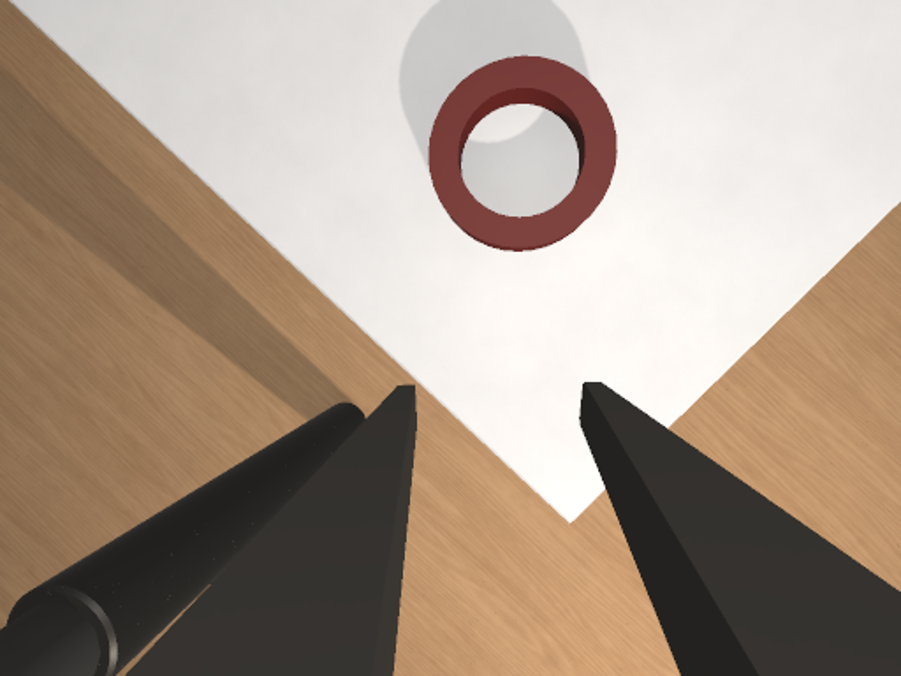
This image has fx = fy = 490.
Which of the spot at pixel (x=748, y=162) and the spot at pixel (x=560, y=280) is closer to the fingertips?
A) the spot at pixel (x=748, y=162) B) the spot at pixel (x=560, y=280)
B)
What movement along the gripper's own three axes takes its tips to the roll of tape at pixel (x=546, y=94)?
A) 0.05 m right, 0.07 m down, 0.24 m forward B) 0.05 m right, 0.07 m up, 0.24 m forward C) 0.05 m left, 0.07 m down, 0.24 m forward D) 0.05 m left, 0.07 m up, 0.24 m forward
B)
State whether the spot at pixel (x=512, y=196) appears left or right of the gripper.
A) right B) left
A)
Would moving the gripper 0.4 m in its pointing direction leave it still before the spot at pixel (x=512, y=196)?
A) No B) Yes
A)
